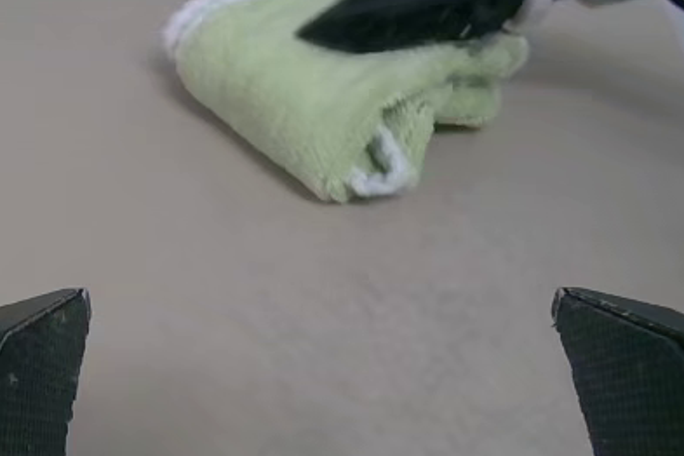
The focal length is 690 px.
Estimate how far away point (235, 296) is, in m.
0.230
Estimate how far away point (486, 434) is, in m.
0.206
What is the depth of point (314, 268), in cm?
24.6
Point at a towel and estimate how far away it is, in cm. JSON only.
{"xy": [345, 120], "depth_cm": 25.8}
